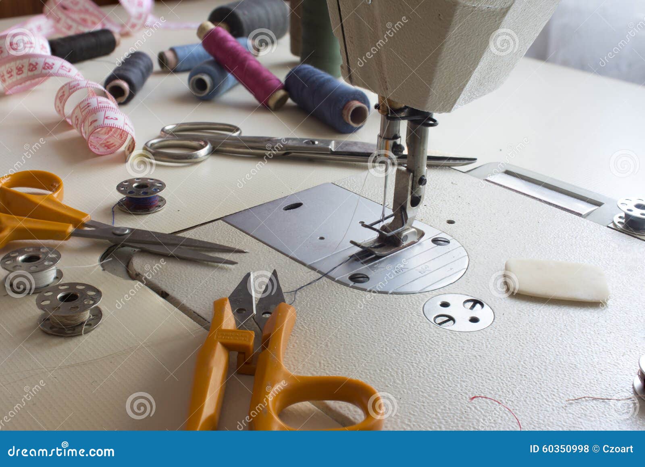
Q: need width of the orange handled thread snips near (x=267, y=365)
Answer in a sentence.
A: The estimated width of the orange handled thread snips near (x=267, y=365) is 62mm.
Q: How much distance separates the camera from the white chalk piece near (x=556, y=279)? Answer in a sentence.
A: The camera sees the white chalk piece near (x=556, y=279) at a depth of 353mm.
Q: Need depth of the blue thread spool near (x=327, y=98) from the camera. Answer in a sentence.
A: The distance from the camera to the blue thread spool near (x=327, y=98) comes out to 495mm.
